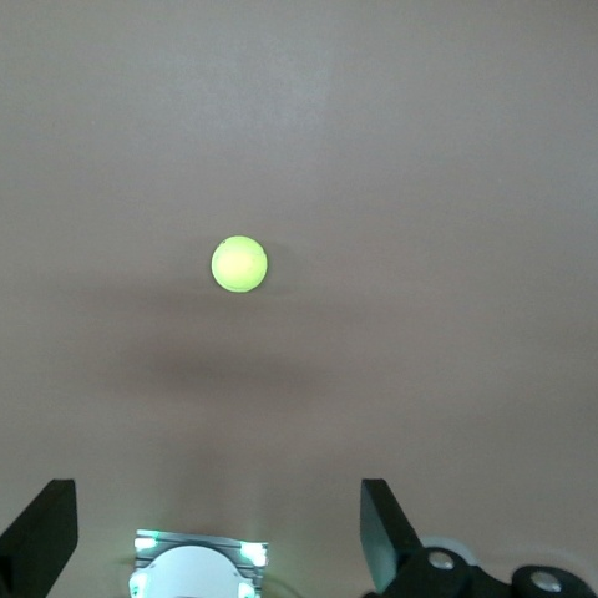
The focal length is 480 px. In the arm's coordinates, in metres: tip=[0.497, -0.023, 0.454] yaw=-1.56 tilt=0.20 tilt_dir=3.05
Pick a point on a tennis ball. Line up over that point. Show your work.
Tennis ball: pixel (239, 262)
Where the gripper would land: (248, 257)
Gap right in the picture: about -0.010 m
Gap up in the picture: about -0.006 m
Picture right, in the arm's axes = (cos(yaw), sin(yaw)) = (cos(-1.56), sin(-1.56)) = (0.011, -1.000)
Picture up, in the arm's axes = (-sin(yaw), cos(yaw)) = (1.000, 0.011)
Move = gap right * picture right + gap up * picture up = -0.010 * (0.011, -1.000) + (-0.006) * (1.000, 0.011) = (-0.006, 0.010) m
Target = tip + move = (0.497, -0.023) + (-0.006, 0.010) = (0.491, -0.013) m
Distance to move = sqrt((-0.006)^2 + 0.010^2) = 0.012 m
Lined up to begin with (within 0.02 m)? 0.012 < 0.02, so yes
